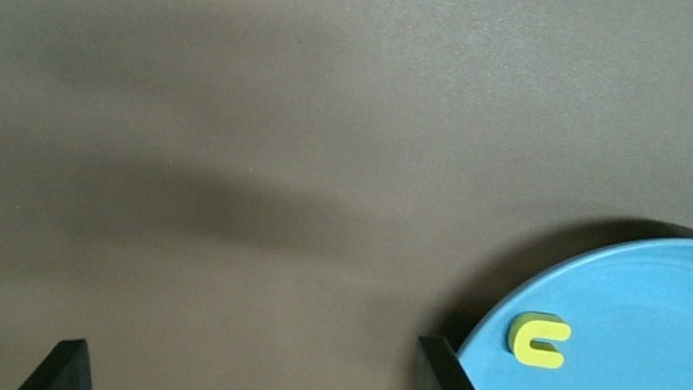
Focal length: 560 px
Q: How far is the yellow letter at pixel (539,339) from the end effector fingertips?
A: 16.0 cm
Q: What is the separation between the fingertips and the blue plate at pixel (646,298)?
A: 19.4 cm
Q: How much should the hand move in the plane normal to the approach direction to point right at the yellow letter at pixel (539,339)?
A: right: 12.7 cm / down: 4.2 cm
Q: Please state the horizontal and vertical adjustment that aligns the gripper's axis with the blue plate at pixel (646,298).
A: right: 17.4 cm / down: 2.2 cm
